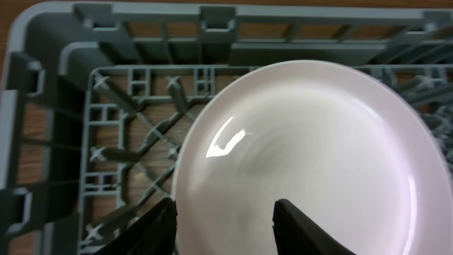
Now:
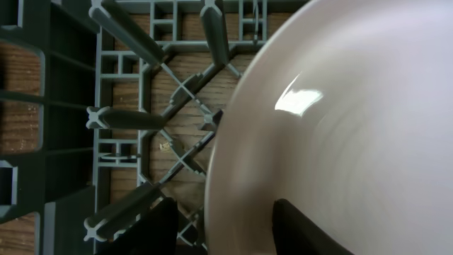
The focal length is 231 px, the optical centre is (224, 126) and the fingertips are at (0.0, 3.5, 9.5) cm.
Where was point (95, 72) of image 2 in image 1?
[83, 120]
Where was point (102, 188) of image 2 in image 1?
[86, 214]
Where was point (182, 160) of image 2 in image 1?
[154, 184]
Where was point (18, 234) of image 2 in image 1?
out of view
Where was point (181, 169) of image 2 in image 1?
[153, 193]
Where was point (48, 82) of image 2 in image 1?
[52, 130]
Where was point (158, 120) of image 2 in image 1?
[134, 156]
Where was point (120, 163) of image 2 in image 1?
[103, 191]
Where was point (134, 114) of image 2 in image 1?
[118, 151]
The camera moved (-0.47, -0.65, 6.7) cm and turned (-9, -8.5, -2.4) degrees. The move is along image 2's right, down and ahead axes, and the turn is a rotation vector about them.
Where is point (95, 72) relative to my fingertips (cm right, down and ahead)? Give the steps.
Same point in image 1: (83, 120)
Lens distortion: small
With the camera's turn undone = (83, 120) rotated by (9, 8.5, 2.4) degrees = (126, 80)
Shift in x = 126 - 95 = 31 px
Pixels from centre = 126 - 224 = -98 px
Depth = (focal length * move right - pixels from centre * move ahead) / shift = (231 * (-0.47) - (-98) * 6.7) / 31 = (-108.57 - (-656.6)) / 31 = 548.03 / 31 = 17.7 cm
Right of the camera = (x - centre x) * depth / focal length = (95 - 224) * 17.7 / 231 = -9.9 cm
Down from the camera = (y - centre y) * depth / focal length = (72 - 126) * 17.7 / 231 = -4.1 cm
From the fingertips = (right, down, depth) - fingertips = (-9.9, -4.1, 17.7) - (0.0, 3.5, 9.5) = (-9.9, -7.6, 8.2) cm
Between the fingers? no
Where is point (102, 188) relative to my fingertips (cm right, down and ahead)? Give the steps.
Same point in image 1: (86, 214)
Lens distortion: small
With the camera's turn undone = (86, 214) rotated by (9, 8.5, 2.4) degrees = (131, 165)
Shift in x = 131 - 102 = 29 px
Pixels from centre = 131 - 224 = -93 px
Depth = (focal length * move right - pixels from centre * move ahead) / shift = (231 * (-0.47) - (-93) * 6.7) / 29 = (-108.57 - (-623.1)) / 29 = 514.53 / 29 = 17.7 cm
Right of the camera = (x - centre x) * depth / focal length = (102 - 224) * 17.7 / 231 = -9.3 cm
Down from the camera = (y - centre y) * depth / focal length = (188 - 126) * 17.7 / 231 = 4.8 cm
From the fingertips = (right, down, depth) - fingertips = (-9.3, 4.8, 17.7) - (0.0, 3.5, 9.5) = (-9.3, 1.3, 8.2) cm
Between the fingers? no
